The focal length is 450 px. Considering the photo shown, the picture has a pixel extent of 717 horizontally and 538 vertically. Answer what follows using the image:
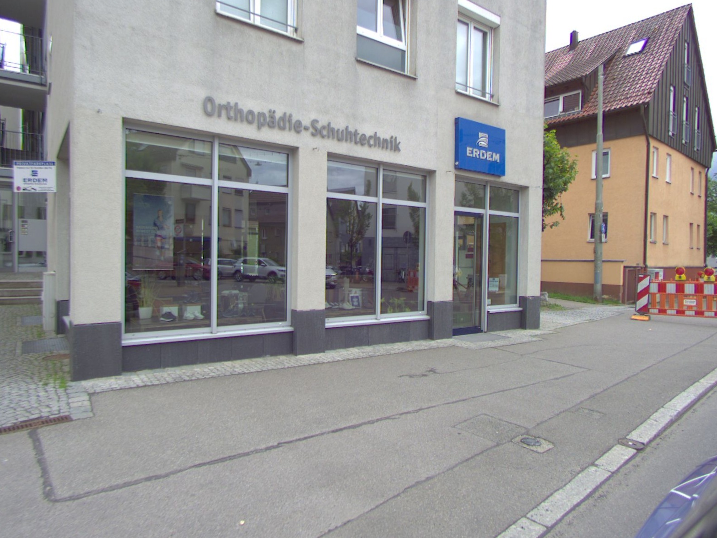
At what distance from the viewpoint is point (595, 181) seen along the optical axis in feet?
70.1

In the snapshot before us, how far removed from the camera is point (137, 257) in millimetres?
6218

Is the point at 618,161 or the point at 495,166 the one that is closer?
the point at 495,166

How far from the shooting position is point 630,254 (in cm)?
2038

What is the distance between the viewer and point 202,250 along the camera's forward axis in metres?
11.7

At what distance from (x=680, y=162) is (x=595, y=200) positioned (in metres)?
4.95

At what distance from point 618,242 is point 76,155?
2146 centimetres

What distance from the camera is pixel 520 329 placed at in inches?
380

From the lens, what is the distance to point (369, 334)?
751cm

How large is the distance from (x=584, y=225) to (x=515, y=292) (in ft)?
44.2

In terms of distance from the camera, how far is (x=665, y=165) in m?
21.2

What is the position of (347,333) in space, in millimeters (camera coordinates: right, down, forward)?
(-178, 977, 7229)

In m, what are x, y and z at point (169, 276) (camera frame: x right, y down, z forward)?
(-4.76, 0.19, 11.11)

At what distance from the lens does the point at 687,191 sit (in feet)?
77.4

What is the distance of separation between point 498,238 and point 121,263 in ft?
26.9

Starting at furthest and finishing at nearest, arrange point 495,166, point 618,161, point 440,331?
point 618,161
point 495,166
point 440,331

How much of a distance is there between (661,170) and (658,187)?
96 centimetres

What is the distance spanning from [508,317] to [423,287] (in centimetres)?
239

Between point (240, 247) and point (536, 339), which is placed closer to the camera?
point (536, 339)

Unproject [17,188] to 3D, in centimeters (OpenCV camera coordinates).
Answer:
(-568, -128, 711)

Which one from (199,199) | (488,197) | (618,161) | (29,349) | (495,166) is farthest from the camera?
(618,161)

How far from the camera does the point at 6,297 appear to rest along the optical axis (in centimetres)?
997

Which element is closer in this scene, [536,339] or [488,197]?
[536,339]
